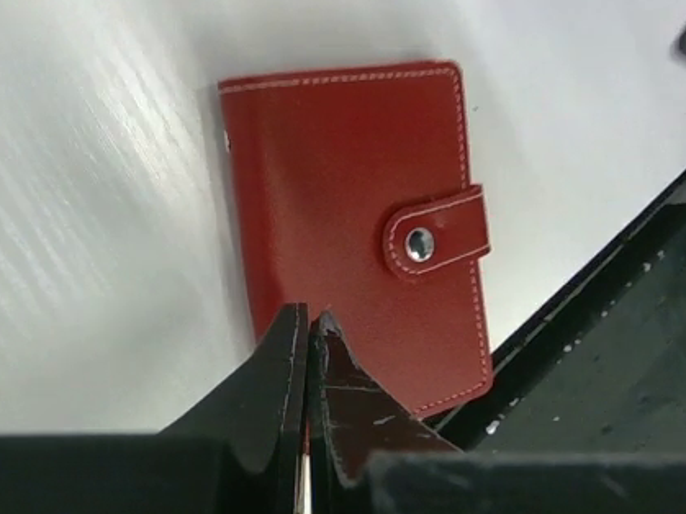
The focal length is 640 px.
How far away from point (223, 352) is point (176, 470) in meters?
0.150

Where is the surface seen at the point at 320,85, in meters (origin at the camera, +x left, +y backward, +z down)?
(0.006, -0.169, -0.045)

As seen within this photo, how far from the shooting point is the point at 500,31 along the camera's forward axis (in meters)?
0.223

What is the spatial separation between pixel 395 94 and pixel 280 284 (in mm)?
62

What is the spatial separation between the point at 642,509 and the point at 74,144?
15.1 centimetres

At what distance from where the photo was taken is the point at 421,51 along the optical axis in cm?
20.6

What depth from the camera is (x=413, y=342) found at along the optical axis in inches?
7.68

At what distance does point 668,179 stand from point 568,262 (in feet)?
0.231

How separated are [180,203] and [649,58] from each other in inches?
8.14

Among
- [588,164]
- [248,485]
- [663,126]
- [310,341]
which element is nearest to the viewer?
[248,485]

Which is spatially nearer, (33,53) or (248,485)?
(248,485)

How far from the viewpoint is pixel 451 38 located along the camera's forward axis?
21.2 centimetres

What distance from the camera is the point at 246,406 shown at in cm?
8.8

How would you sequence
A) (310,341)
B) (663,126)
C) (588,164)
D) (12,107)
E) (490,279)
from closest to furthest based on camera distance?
(310,341), (12,107), (490,279), (588,164), (663,126)

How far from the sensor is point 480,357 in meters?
0.210

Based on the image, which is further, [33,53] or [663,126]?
[663,126]

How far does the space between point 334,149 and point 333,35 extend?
0.040 metres

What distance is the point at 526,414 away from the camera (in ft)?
0.804

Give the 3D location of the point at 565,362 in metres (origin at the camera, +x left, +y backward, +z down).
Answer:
(-0.086, -0.254, 0.041)

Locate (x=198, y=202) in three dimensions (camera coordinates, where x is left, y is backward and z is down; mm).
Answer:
(39, -172, -15)

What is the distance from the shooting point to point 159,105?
16.4cm

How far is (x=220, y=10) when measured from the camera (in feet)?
0.556

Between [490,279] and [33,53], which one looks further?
[490,279]
